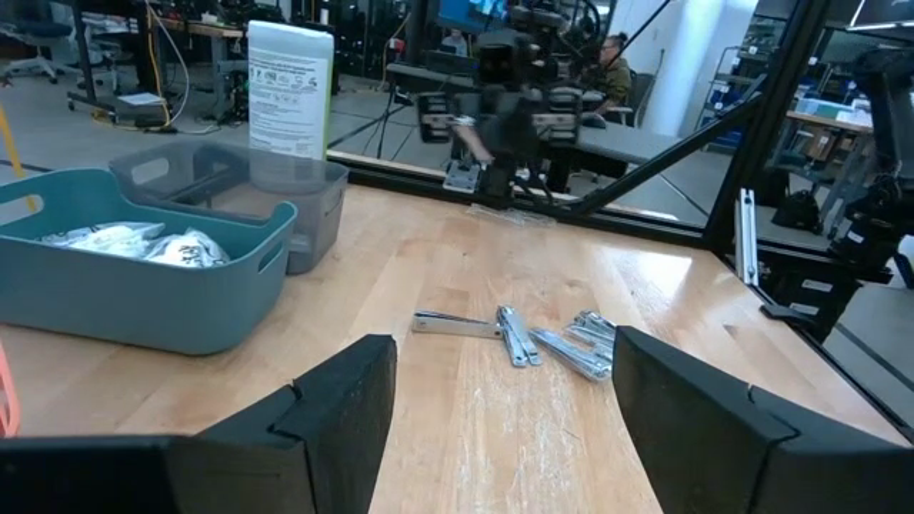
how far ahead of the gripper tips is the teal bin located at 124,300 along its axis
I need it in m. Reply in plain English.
The along-axis distance from the fingertips to the teal bin located at 124,300 works out to 0.171 m.
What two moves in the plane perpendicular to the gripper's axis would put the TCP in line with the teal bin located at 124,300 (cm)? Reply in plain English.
In the tool frame, pointing the fingers straight at the teal bin located at 124,300 calls for a shift of 22.7 cm to the left and 6.8 cm down.
